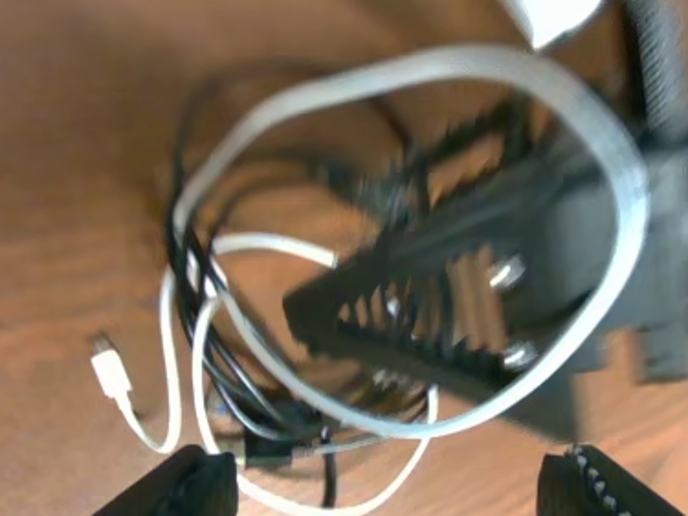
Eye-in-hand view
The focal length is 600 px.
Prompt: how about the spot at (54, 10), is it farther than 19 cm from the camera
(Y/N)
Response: Y

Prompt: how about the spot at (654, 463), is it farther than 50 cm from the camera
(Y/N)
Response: N

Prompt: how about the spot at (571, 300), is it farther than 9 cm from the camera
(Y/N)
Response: Y

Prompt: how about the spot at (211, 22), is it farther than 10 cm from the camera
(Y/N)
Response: Y

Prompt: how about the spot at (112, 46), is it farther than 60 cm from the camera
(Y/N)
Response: N

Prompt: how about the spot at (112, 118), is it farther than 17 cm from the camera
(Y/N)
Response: Y

